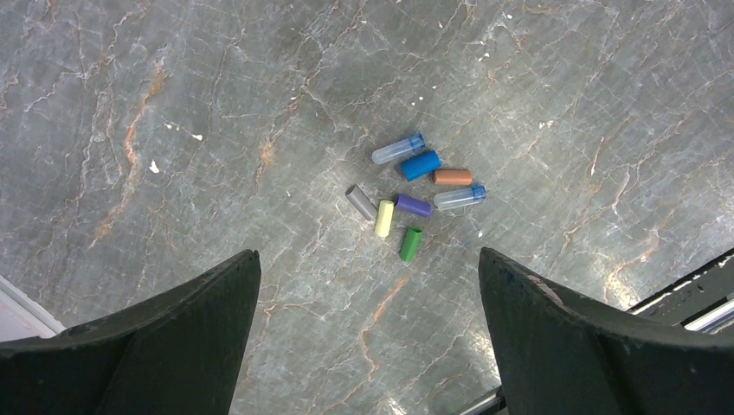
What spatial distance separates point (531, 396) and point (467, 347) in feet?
0.973

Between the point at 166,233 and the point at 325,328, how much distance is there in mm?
171

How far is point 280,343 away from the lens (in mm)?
369

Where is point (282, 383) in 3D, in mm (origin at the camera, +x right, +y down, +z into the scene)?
(-93, 180, 384)

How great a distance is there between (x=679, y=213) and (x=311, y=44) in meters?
0.356

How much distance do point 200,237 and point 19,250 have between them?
0.534 feet

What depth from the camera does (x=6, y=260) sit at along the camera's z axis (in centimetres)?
33.4

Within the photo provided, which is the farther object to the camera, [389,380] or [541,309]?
[389,380]

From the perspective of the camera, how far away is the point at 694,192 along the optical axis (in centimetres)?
33.3

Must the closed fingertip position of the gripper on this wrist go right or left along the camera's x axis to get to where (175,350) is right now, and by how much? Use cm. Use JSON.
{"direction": "left", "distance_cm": 4.3}

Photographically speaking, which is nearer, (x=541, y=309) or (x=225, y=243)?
(x=541, y=309)

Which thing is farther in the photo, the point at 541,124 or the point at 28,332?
the point at 28,332

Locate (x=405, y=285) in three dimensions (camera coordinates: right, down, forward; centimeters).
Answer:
(3.1, 7.3, 35.3)

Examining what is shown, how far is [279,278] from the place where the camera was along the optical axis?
34.7cm

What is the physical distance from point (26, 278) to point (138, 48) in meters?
0.239

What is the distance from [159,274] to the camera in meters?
0.343

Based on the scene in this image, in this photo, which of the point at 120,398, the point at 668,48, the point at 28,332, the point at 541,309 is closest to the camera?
the point at 120,398

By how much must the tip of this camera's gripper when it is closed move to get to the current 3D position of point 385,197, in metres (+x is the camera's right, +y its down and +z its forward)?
(0.013, -0.028, 0.177)

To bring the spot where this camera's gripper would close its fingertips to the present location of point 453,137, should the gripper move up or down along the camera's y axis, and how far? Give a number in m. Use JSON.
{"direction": "up", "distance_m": 0.078}

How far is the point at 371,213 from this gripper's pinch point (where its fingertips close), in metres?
0.178

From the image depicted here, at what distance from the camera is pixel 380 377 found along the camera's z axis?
385 mm

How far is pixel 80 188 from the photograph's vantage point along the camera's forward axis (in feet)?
1.038

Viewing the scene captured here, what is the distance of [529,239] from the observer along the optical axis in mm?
342

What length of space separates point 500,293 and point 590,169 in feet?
0.847

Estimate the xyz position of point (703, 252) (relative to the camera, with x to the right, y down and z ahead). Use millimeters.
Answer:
(314, 42, 352)

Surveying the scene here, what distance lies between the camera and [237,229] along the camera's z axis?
0.331m

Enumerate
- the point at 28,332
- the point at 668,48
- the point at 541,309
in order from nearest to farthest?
the point at 541,309, the point at 668,48, the point at 28,332
